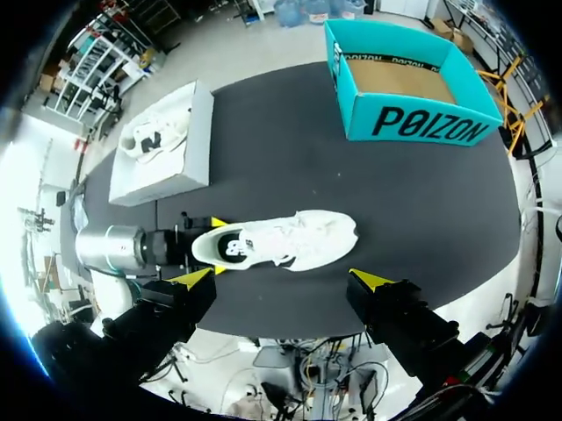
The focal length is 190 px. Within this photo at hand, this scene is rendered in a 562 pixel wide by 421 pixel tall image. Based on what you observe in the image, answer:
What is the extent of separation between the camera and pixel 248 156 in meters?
0.420

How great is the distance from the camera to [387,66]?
0.357 meters

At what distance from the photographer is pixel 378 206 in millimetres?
344

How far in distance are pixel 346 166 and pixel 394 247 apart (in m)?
0.200

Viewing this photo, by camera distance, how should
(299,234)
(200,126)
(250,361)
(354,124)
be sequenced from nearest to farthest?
(299,234), (354,124), (200,126), (250,361)

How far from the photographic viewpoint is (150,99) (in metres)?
1.800

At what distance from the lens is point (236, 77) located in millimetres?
1457

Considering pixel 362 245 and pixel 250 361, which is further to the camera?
pixel 250 361

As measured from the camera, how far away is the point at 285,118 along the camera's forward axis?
16.22 inches

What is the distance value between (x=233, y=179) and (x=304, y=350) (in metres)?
1.090

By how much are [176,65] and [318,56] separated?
205.9cm

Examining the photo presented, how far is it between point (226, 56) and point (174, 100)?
1838mm

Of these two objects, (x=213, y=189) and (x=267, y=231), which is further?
(x=213, y=189)

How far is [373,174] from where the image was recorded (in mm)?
353

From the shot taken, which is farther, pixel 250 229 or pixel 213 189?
pixel 213 189

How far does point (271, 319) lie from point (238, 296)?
0.094 m

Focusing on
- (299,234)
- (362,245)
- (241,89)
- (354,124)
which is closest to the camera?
(299,234)

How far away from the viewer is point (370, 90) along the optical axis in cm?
36.3

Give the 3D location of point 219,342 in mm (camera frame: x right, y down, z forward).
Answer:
(-512, 1113, 1160)

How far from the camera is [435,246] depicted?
30.1 cm

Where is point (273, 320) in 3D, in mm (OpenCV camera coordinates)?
(-20, 255, 360)

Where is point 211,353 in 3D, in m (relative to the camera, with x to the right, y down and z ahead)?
(-0.625, 1.293, 1.159)

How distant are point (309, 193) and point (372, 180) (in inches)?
5.41
